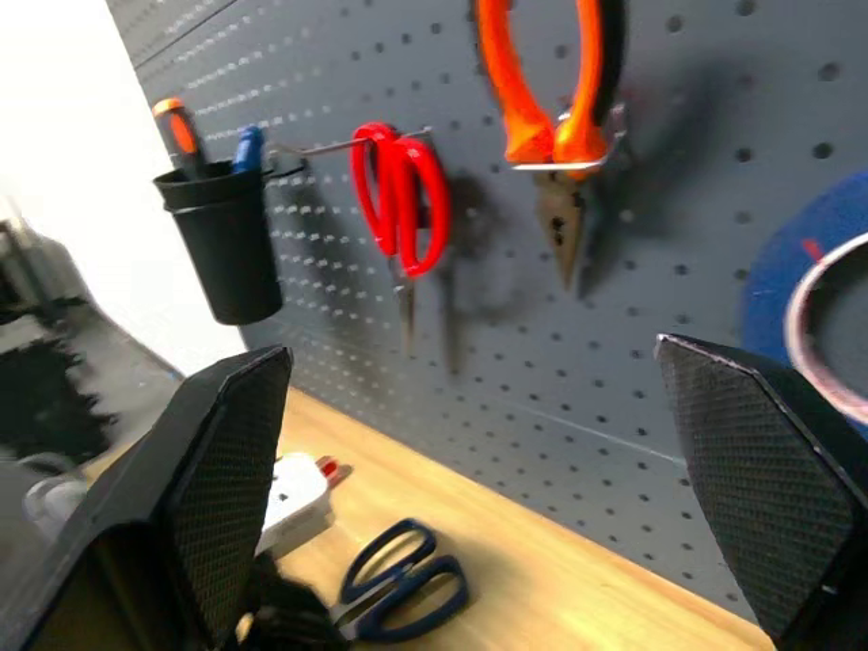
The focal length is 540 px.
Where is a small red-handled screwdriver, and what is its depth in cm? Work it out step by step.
Position in the image: (172, 118)
Edge pixels: (164, 101), (202, 177)
Span in the image = √((202 − 164)² + (177 − 101)²) = 85 px
True span ≈ 5.9 cm
Depth = focal length × true span ÷ span in the image = 540 × 5.9 ÷ 85 = 37.5 cm
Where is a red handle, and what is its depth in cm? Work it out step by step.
Position in the image: (381, 134)
Edge pixels: (373, 122), (373, 235)
Span in the image = 235 − 122 = 113 px
True span ≈ 6.8 cm
Depth = focal length × true span ÷ span in the image = 540 × 6.8 ÷ 113 = 32.5 cm
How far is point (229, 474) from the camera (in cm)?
7.2
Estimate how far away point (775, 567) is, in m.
0.070
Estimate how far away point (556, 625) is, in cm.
32.4
